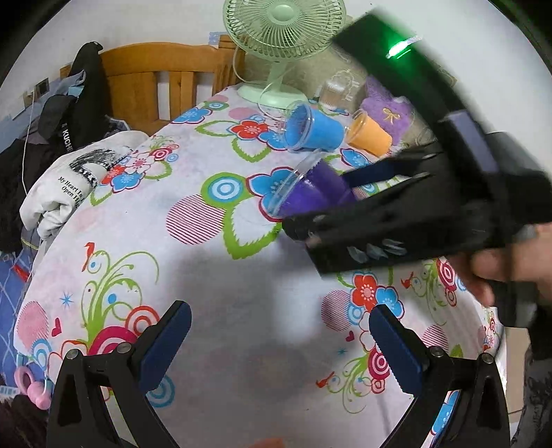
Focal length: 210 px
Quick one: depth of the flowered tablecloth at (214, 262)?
0.173 m.
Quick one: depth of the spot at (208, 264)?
0.171 m.
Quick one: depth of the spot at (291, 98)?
0.431 m.
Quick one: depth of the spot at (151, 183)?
0.212 m.
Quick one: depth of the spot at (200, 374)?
0.115 m.
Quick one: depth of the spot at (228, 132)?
0.309 m.
